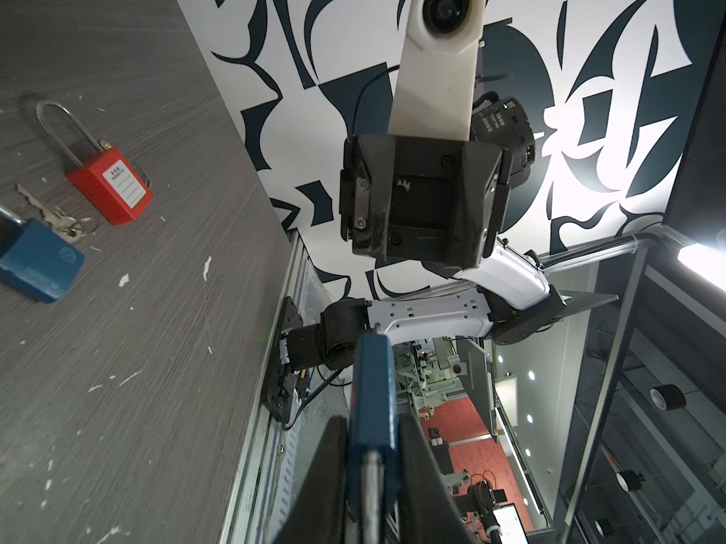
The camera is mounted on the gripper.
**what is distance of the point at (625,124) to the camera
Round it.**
25 in.

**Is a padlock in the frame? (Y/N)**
Y.

